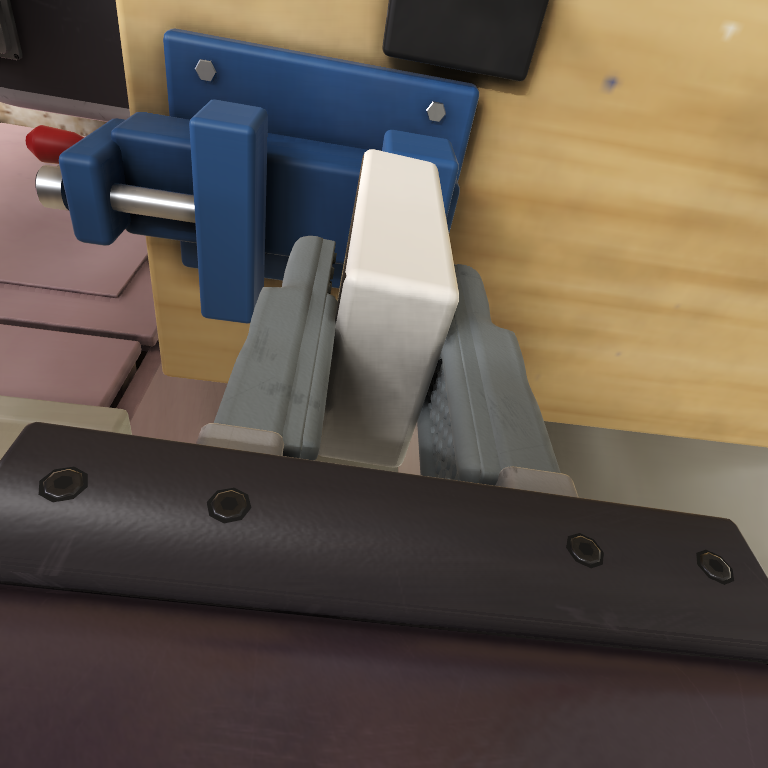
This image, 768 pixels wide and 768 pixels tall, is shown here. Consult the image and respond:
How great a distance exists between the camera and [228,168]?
21.1 cm

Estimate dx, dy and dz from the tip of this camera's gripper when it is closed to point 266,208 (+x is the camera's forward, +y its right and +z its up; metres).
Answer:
(0.106, -0.055, 0.059)

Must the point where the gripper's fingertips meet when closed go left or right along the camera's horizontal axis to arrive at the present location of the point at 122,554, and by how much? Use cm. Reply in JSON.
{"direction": "left", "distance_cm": 2.5}

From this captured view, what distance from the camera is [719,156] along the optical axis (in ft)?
0.957

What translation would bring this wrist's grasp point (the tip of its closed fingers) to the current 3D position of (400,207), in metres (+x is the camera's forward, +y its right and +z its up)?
(-0.015, 0.005, 0.020)

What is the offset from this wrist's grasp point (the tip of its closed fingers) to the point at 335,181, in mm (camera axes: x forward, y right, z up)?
(98, -22, 69)

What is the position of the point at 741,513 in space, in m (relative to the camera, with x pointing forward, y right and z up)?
(0.546, 0.363, -0.131)

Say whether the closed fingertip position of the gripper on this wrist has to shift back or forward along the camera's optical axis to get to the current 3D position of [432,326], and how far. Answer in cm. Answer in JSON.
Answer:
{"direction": "back", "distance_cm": 3.9}

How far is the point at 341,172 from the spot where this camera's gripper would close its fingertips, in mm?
121

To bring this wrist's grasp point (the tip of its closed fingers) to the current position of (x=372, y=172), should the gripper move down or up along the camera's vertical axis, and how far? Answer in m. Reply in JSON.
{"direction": "up", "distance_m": 0.035}

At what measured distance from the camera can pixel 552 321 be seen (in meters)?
0.359

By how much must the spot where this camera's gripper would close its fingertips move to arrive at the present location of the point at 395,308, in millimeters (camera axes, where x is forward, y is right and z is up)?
(-42, 3, -10)

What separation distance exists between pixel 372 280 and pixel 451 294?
0.053 ft

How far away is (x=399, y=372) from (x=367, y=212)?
41 mm

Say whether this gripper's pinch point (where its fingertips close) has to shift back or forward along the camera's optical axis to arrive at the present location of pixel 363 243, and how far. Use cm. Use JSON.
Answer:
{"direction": "back", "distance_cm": 3.5}

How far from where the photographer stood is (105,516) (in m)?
0.057

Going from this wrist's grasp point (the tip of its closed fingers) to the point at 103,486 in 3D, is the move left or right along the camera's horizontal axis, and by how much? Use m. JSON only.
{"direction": "left", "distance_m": 0.030}

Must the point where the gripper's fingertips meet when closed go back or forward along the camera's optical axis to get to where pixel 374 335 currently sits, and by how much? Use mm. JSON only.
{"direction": "back", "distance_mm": 37}

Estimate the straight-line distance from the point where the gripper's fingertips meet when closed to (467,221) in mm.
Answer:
184

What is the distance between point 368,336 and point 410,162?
0.079m
